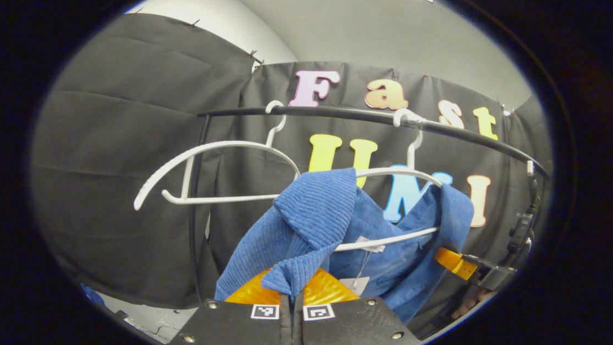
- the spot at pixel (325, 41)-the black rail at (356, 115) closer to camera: black rail at (356, 115)
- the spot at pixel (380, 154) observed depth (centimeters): 79.9
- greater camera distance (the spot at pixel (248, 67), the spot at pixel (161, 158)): spot at pixel (248, 67)
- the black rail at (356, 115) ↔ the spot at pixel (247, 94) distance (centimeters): 106.2
